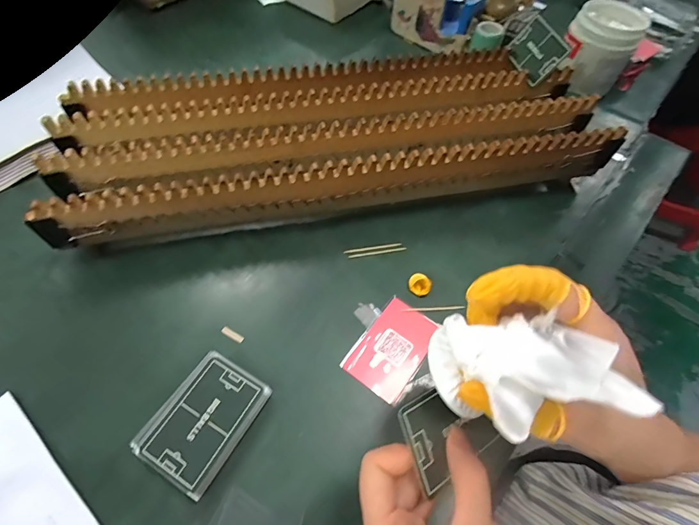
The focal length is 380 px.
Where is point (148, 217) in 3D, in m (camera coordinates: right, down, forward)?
(-0.189, -0.042, 0.354)

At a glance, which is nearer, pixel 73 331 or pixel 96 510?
pixel 96 510

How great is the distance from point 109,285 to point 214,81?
248 mm

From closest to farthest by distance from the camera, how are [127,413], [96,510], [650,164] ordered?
[96,510]
[127,413]
[650,164]

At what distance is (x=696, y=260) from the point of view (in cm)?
132.2

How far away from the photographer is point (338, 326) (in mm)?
352

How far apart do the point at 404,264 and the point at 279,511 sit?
0.24m

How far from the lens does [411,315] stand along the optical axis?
1.178 ft

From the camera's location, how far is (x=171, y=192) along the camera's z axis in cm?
33.7

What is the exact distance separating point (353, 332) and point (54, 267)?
0.980 feet

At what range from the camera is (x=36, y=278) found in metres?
0.36

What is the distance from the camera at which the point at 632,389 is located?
6.90 inches

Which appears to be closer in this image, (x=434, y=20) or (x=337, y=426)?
(x=337, y=426)

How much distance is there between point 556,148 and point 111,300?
0.47 meters

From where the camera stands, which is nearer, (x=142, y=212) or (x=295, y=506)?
(x=295, y=506)

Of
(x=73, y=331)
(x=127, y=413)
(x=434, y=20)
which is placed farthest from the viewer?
(x=434, y=20)

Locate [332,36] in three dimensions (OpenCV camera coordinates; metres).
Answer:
(-0.027, -0.360, 0.601)

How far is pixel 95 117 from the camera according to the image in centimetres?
38.0

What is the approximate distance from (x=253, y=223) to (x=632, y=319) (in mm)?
1323

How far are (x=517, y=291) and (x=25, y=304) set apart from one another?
1.370 ft

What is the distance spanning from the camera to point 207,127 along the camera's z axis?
0.41 meters

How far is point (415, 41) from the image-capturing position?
0.60 metres

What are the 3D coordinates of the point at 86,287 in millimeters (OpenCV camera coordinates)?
(-248, 24, 355)
